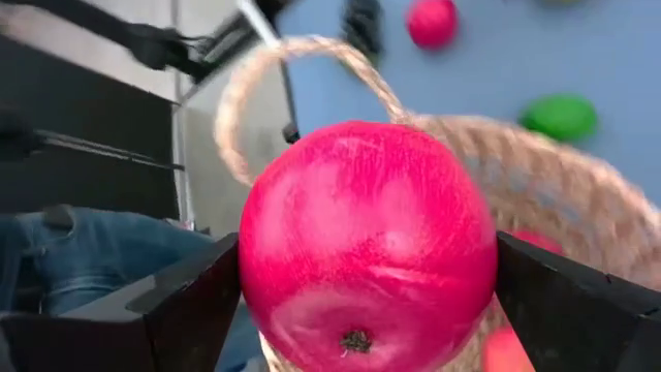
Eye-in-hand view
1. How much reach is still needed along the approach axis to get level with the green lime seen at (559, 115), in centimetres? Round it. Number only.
24
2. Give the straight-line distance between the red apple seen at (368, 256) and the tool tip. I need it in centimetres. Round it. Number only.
3
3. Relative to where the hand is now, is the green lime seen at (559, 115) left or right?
right
